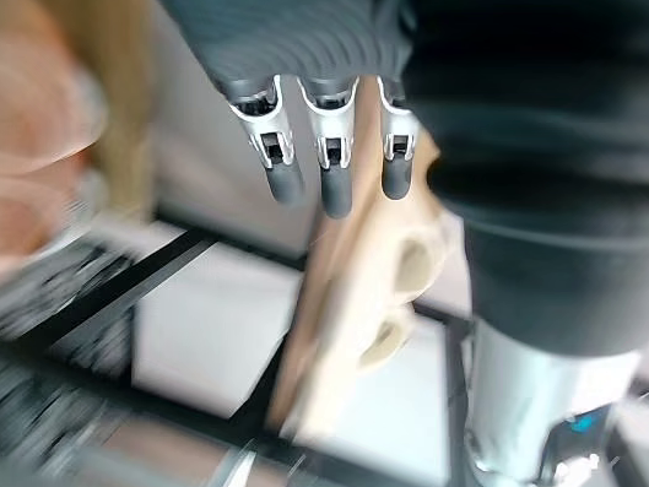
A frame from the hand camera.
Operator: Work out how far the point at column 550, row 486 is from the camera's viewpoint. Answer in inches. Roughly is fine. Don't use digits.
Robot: three inches
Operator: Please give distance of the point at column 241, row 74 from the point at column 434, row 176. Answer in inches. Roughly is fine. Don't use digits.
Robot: two inches
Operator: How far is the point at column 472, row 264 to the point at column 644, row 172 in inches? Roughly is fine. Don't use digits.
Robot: one inch
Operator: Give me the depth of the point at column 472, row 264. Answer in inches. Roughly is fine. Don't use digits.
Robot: three inches
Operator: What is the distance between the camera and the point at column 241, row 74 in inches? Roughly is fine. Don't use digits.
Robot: four inches
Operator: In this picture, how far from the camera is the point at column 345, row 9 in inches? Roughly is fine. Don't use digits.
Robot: two inches
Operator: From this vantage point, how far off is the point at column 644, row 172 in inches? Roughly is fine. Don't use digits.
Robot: two inches
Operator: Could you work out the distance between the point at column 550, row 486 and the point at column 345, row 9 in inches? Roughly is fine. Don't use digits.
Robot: four inches
